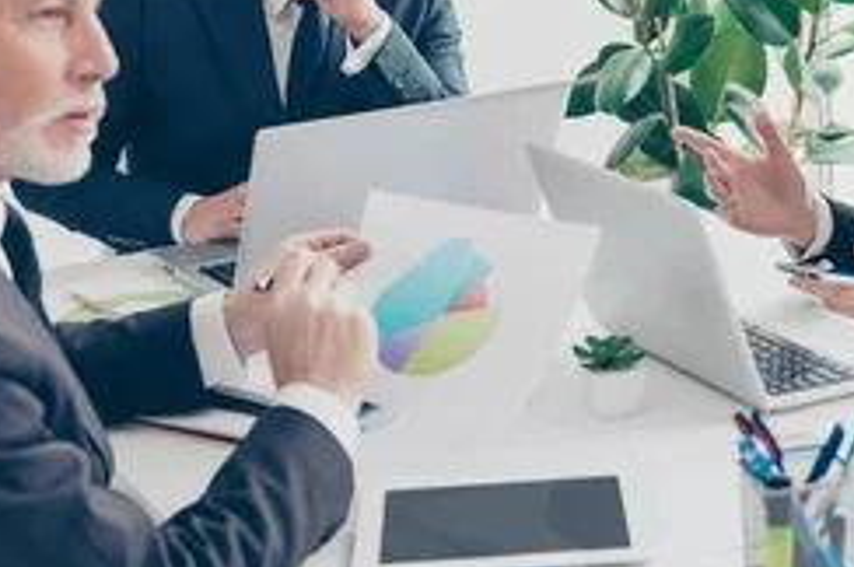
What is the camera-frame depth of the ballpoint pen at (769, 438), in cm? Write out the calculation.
Opposite edges: (752, 411), (785, 470)
Actual size across the line of sight ≈ 5.5 cm
Apparent size = √((785 - 752)² + (470 - 411)²) = 68 px
Focal length ≈ 1940 px
Depth = focal length × actual size / apparent size = 1940 × 5.5 / 68 = 156.9 cm
